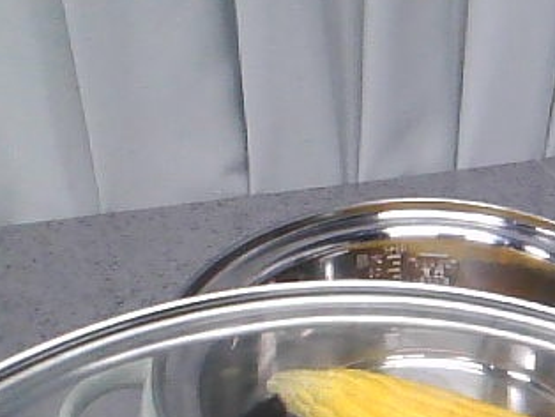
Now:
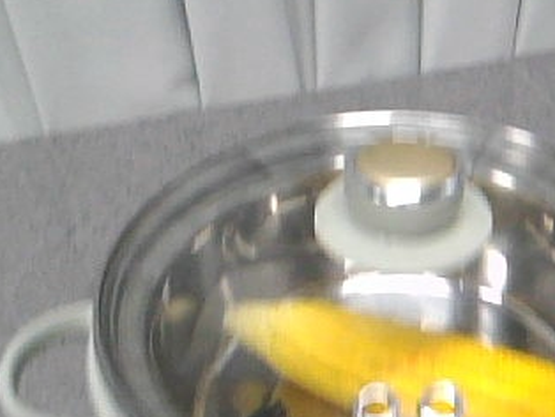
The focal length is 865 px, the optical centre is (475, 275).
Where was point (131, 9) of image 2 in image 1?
[192, 101]
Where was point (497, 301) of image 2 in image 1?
[526, 379]
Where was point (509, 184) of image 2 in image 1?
[548, 262]
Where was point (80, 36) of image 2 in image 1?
[143, 123]
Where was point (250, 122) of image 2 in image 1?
[293, 210]
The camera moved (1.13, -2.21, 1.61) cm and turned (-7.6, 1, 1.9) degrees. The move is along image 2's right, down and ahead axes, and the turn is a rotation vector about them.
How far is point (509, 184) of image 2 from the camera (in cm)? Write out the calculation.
Match in image 1: (548, 262)
Lens distortion: small
Without the rotation = (548, 262) rotated by (7.6, -1, -1.9) degrees = (531, 144)
Disparity in y = 144 − 184 = -40 px
Pixels from centre = 144 − 275 = -131 px
Depth = (focal length × move down − pixels from centre × move ahead) / disparity = (865 × (-2.21) − (-131) × 1.61) / (-40) = (-1911.65 − (-210.91)) / (-40) = -1700.74 / (-40) = 42.5 cm
